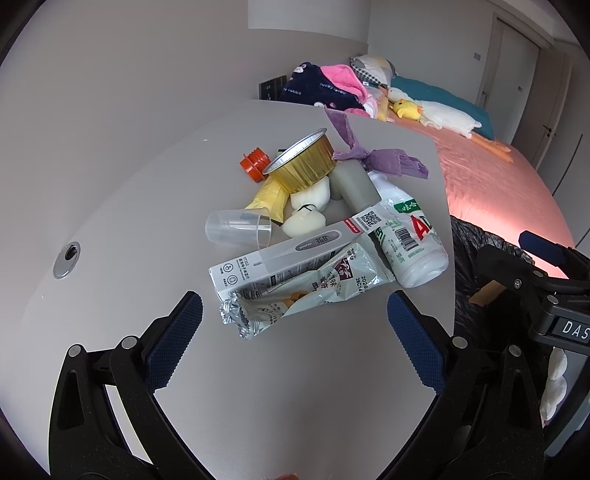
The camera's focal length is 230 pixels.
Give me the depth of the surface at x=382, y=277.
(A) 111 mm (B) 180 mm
(B)
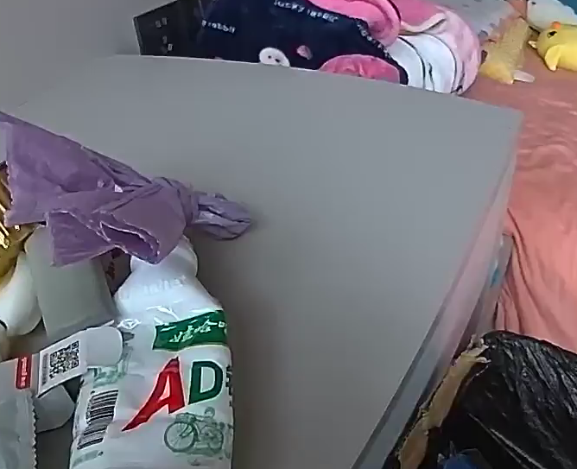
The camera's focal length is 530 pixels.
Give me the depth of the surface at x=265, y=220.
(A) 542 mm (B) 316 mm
(B)
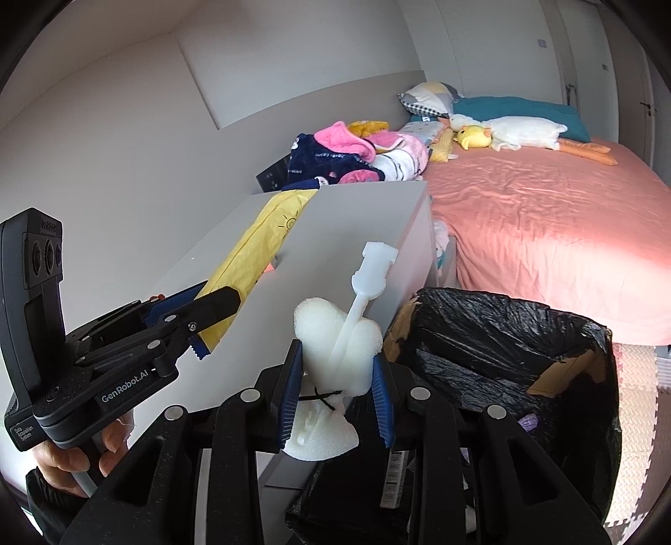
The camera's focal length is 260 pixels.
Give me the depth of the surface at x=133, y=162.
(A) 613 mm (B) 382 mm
(B)
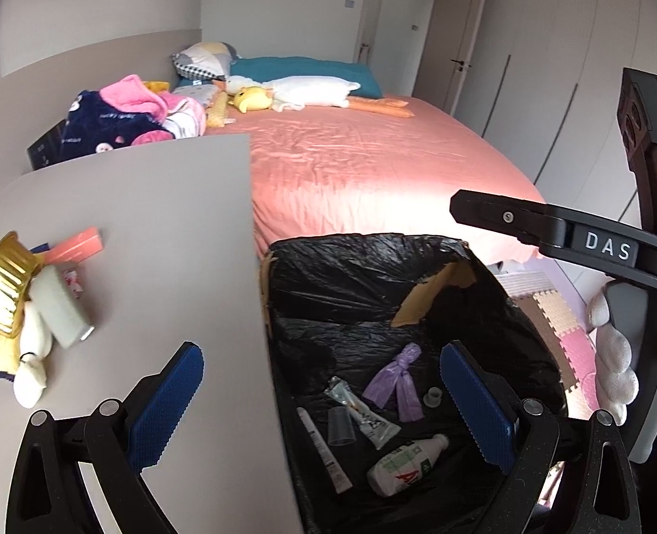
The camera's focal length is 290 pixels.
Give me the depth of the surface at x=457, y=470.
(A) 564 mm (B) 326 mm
(B)
